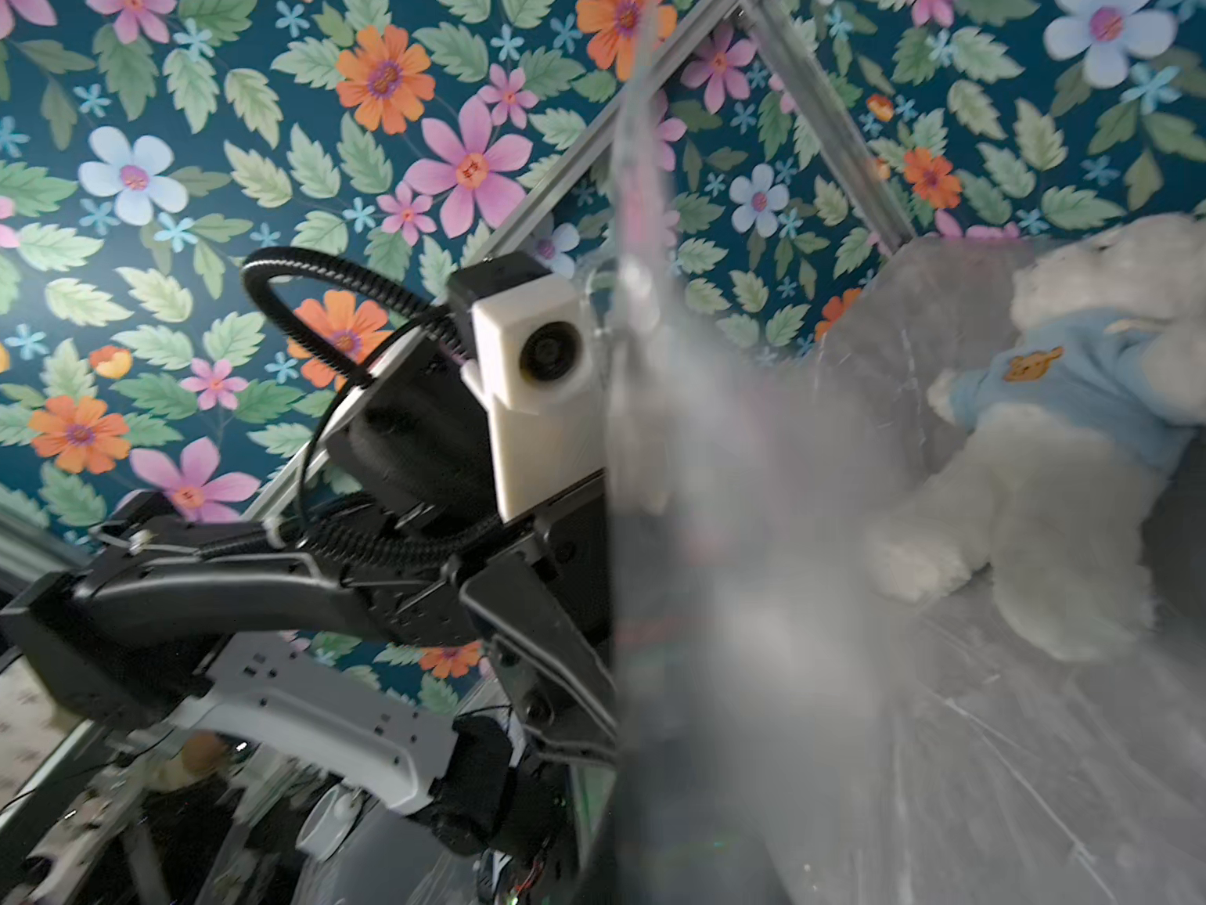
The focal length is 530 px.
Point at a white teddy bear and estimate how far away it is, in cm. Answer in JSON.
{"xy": [1132, 365], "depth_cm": 30.0}
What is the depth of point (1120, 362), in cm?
31.2
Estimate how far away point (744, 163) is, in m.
0.711
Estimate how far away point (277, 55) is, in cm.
54.8
